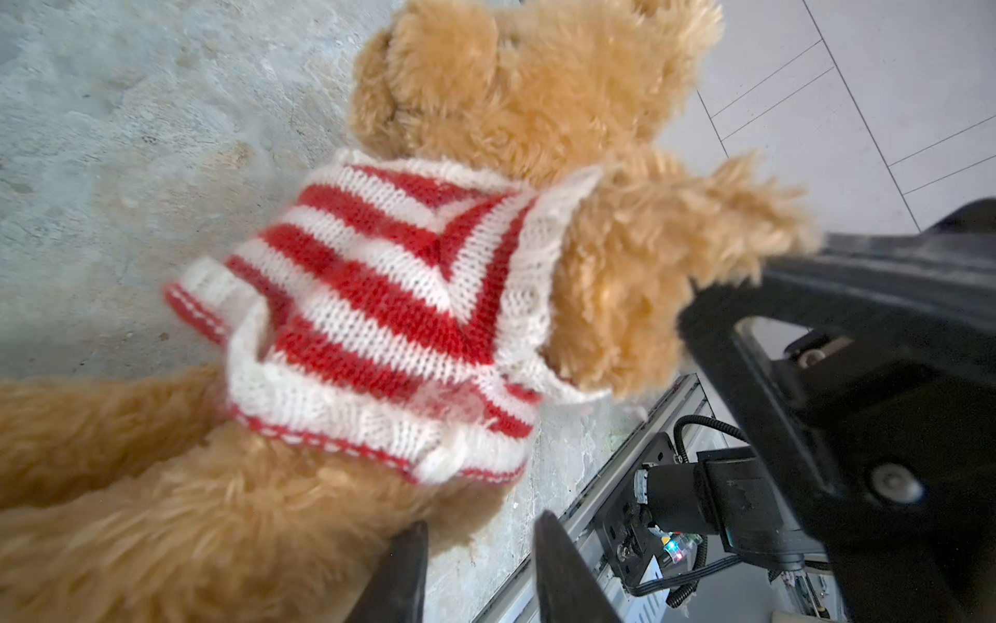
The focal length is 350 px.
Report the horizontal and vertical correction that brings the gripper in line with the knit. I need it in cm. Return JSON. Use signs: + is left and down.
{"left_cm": 2.2, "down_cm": -5.7}
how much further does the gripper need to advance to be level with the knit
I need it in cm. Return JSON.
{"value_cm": 0.8}
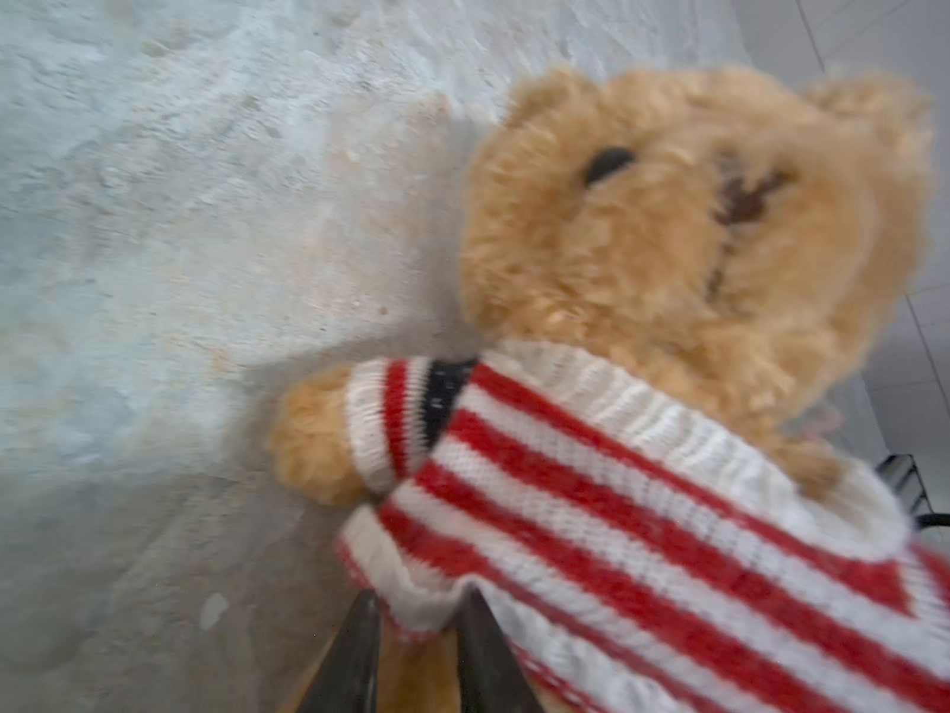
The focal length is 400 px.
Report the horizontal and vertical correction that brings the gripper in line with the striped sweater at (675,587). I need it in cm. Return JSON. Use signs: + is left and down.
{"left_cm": -6.0, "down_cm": -0.7}
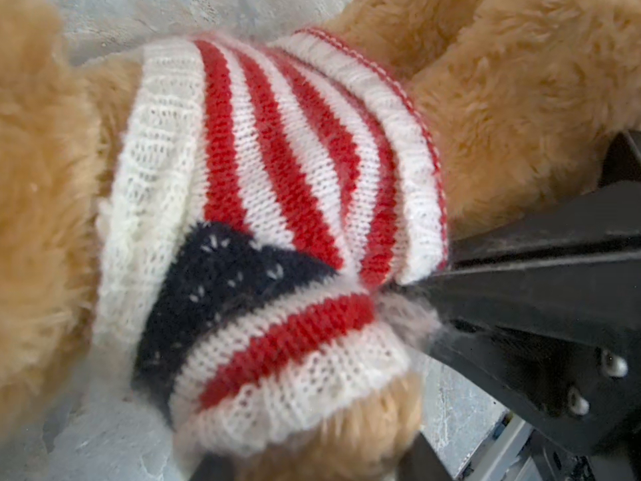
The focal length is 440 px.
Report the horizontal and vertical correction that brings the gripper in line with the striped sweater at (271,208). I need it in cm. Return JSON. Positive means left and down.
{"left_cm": 1.1, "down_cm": -3.6}
